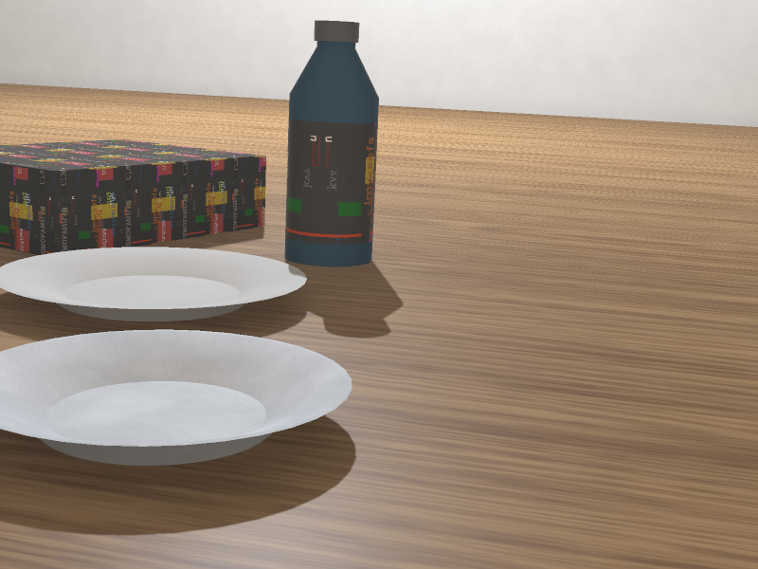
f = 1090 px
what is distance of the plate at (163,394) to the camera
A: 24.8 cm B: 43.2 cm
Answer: B
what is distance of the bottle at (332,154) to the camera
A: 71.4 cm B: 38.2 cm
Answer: A
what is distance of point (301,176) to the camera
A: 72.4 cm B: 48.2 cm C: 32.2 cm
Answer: A
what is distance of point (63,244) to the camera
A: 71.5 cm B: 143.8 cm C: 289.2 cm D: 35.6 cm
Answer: A
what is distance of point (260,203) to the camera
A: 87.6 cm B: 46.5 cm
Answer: A
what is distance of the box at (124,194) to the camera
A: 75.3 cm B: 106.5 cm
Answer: A
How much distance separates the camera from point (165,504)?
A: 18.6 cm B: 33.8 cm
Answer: B
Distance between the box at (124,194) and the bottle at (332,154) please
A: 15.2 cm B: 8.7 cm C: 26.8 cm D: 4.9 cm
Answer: A
